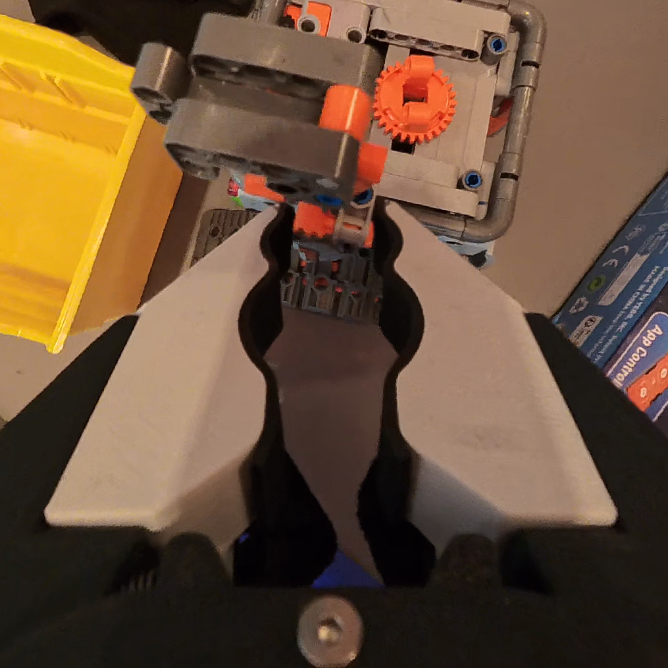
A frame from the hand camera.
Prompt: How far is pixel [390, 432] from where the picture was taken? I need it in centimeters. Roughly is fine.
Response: Approximately 8 centimeters.

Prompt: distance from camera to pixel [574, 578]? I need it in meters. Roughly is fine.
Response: Approximately 0.06 meters.

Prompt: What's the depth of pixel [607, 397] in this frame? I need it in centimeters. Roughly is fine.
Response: Approximately 8 centimeters.

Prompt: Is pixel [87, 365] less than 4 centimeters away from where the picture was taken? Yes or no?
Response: No.

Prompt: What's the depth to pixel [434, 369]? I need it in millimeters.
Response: Approximately 84 millimeters.

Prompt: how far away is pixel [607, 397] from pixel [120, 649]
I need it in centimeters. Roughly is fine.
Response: Approximately 7 centimeters.

